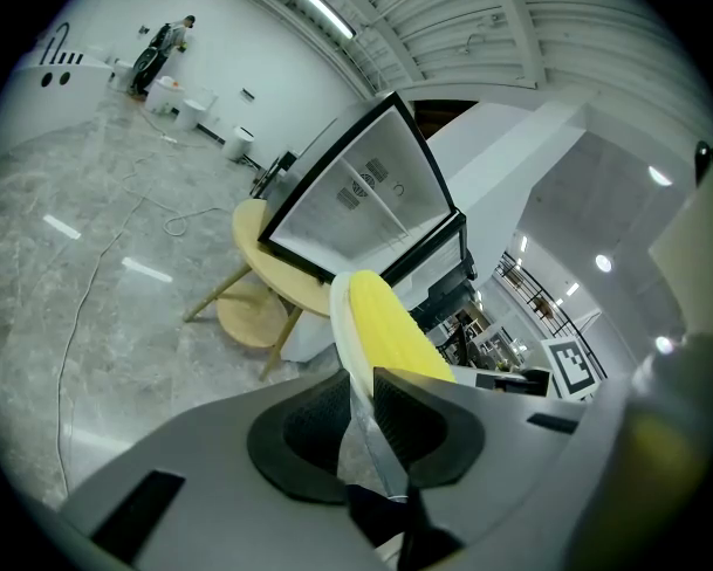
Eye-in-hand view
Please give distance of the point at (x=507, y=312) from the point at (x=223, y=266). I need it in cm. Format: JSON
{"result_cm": 694.5}
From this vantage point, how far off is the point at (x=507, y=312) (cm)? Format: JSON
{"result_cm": 468.7}
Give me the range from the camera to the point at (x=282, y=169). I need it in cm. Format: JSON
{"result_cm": 131.1}
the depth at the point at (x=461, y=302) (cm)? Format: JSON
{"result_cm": 192.2}
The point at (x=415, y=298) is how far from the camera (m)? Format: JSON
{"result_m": 0.881}
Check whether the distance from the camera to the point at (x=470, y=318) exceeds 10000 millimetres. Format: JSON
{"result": false}
